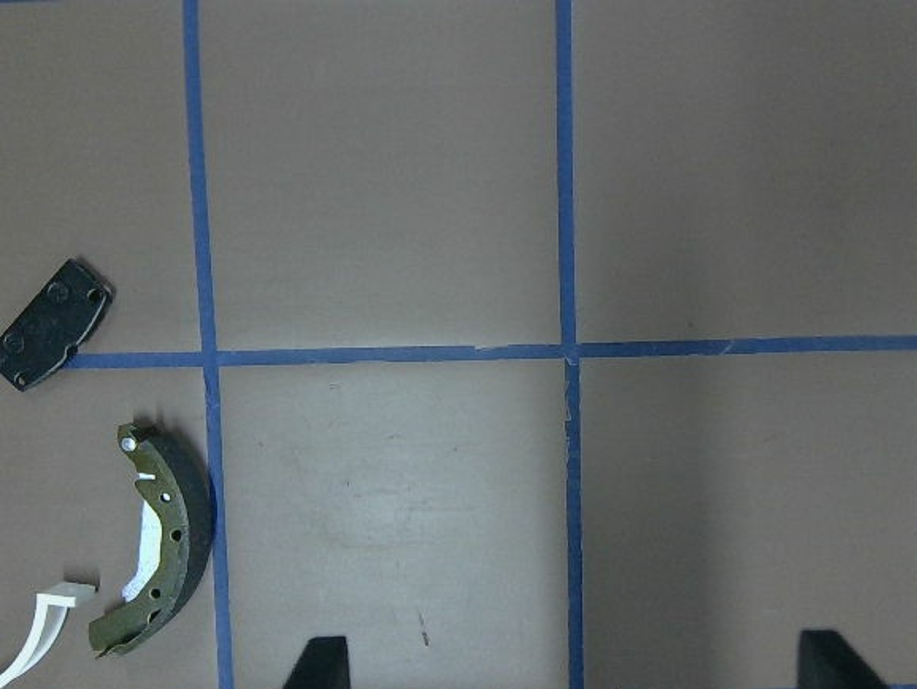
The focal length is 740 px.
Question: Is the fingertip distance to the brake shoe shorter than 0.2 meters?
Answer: No.

